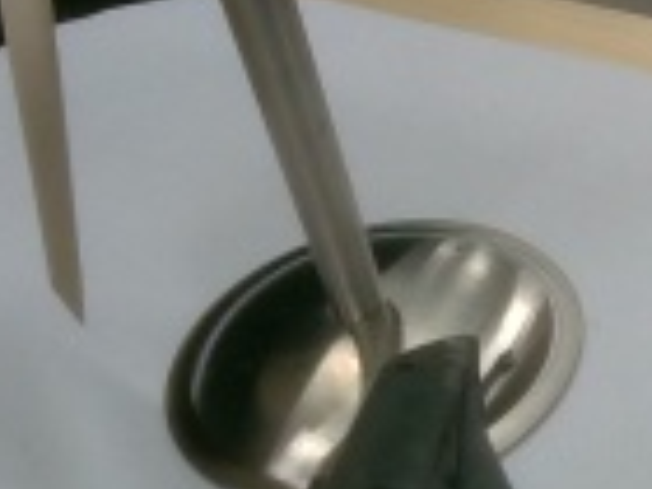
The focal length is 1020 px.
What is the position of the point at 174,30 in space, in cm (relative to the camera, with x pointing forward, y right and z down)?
(63.3, -8.2, -12.2)

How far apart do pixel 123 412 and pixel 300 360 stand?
6.5 centimetres

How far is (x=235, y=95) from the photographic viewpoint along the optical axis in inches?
21.65

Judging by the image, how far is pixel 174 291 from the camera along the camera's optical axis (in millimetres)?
425

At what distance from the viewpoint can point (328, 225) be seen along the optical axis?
32.5cm

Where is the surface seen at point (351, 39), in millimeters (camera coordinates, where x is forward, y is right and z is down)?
(575, 17, -110)

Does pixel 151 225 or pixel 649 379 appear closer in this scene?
pixel 649 379

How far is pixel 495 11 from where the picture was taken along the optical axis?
60.3cm

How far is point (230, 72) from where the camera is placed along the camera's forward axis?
1.883 ft

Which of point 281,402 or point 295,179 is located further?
point 281,402

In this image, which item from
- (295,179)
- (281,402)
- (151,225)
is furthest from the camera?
(151,225)

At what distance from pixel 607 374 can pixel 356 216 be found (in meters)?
0.10

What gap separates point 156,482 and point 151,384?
0.161ft

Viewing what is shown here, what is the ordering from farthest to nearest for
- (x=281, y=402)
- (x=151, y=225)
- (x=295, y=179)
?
(x=151, y=225), (x=281, y=402), (x=295, y=179)

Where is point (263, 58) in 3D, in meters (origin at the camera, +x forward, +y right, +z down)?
(0.293, -0.015, -0.050)

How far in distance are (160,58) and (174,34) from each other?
0.099ft

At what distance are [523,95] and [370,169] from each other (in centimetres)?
8.7

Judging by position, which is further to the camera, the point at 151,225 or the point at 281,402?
the point at 151,225

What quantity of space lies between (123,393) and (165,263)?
0.08 metres

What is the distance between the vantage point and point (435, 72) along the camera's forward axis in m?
0.53

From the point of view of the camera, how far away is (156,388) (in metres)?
0.38

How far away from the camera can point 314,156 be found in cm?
30.9

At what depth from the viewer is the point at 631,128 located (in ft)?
1.46
